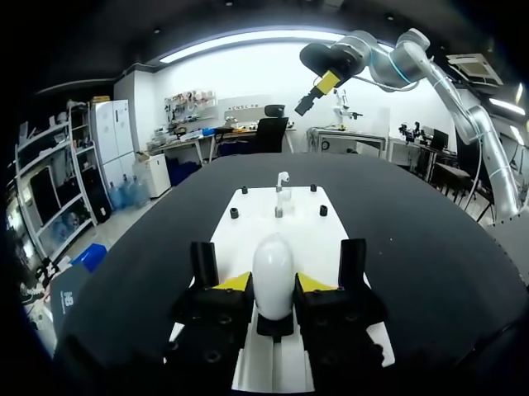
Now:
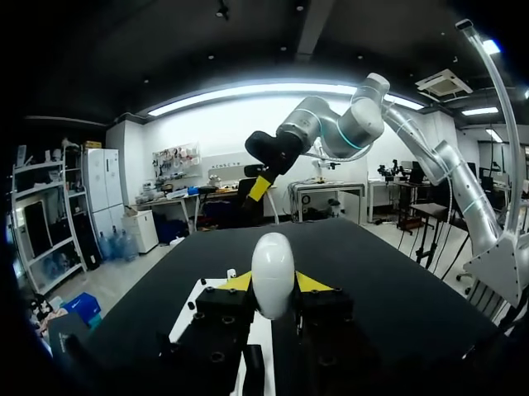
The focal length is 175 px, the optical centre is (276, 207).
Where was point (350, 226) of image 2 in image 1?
[385, 162]
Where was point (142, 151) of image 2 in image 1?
[153, 98]
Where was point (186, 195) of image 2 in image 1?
[201, 136]
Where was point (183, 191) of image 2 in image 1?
[197, 133]
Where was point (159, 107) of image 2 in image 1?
[171, 54]
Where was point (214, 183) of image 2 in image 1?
[230, 124]
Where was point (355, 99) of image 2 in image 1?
[404, 41]
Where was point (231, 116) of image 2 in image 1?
[250, 60]
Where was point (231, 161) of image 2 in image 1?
[248, 103]
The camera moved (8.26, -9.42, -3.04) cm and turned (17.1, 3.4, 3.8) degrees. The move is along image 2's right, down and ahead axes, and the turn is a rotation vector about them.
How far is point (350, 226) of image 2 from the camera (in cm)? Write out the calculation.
In image 1: (385, 162)
Lens distortion: too large to triangulate
Depth ≈ 62.6 cm
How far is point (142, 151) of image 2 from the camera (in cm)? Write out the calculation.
In image 1: (153, 98)
Lens distortion: too large to triangulate
Depth ≈ 287.7 cm
